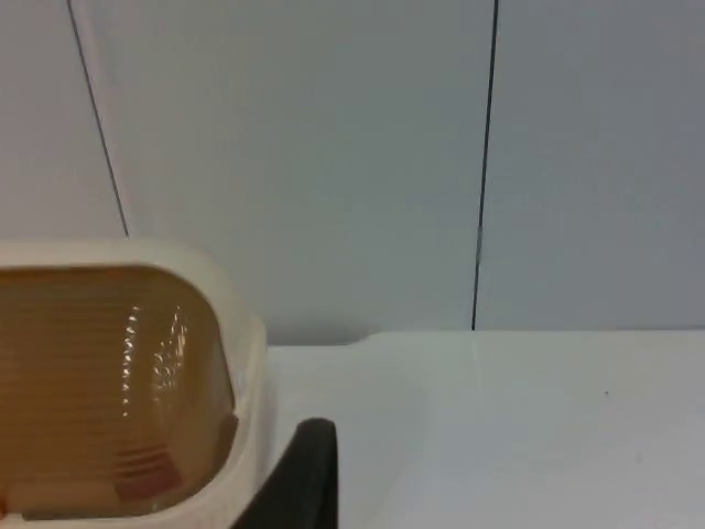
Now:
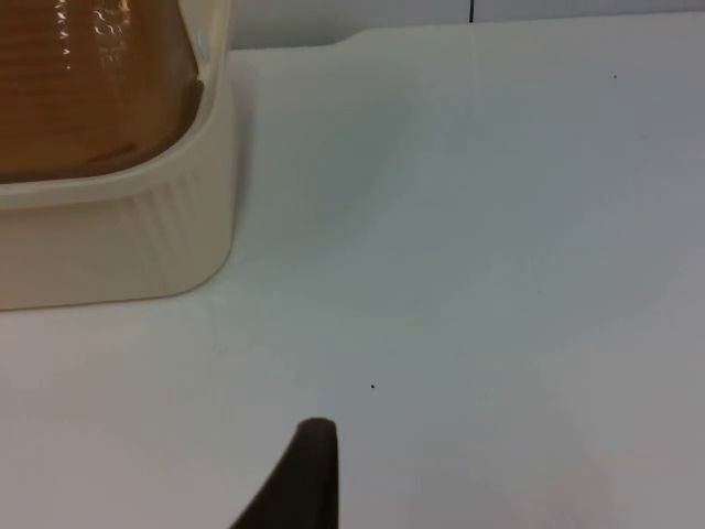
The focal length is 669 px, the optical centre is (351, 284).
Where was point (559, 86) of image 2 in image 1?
[554, 399]
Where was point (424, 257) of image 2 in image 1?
out of view
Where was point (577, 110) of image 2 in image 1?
[573, 425]
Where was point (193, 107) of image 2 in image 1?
[228, 441]
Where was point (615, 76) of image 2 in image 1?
[605, 392]
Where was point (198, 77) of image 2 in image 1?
[234, 411]
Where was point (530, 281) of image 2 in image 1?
out of view
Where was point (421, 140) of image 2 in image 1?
[429, 447]
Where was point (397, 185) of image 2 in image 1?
[407, 495]
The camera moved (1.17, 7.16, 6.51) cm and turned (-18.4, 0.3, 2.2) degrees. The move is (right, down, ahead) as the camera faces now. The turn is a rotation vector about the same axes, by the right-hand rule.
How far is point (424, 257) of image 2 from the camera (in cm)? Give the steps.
Match in image 1: out of view, so can't triangulate
Estimated depth: about 51.7 cm
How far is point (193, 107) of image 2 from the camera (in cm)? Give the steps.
Match in image 1: (228, 441)
Lens distortion: small
Corrected for the turn = (228, 441) rotated by (18.4, -0.3, -2.2) degrees = (229, 228)
Disparity in y = 228 - 107 = 121 px
Pixels from centre = 228 - 284 = -56 px
Depth = (focal length * move down - pixels from centre * move ahead) / disparity = (669 * 7.16 - (-56) * 6.51) / 121 = (4790.04 - (-364.56)) / 121 = 5154.6 / 121 = 42.6 cm
